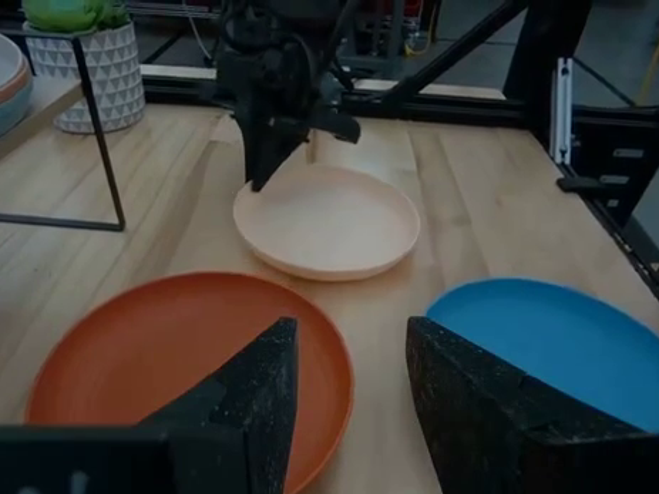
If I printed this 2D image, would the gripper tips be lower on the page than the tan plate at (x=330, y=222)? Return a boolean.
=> true
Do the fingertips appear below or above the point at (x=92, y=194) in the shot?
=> below
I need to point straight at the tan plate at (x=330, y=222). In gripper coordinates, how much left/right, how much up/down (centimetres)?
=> right: 0.4 cm; down: 7.2 cm
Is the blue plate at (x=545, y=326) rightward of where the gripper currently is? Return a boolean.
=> true
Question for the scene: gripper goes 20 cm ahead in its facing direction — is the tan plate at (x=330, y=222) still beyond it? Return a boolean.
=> true
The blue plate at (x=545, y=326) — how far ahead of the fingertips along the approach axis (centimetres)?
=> 23.1 cm
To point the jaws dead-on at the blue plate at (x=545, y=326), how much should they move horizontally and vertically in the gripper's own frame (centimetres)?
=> right: 17.2 cm; down: 11.9 cm
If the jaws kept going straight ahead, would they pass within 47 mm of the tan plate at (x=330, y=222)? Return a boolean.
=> false
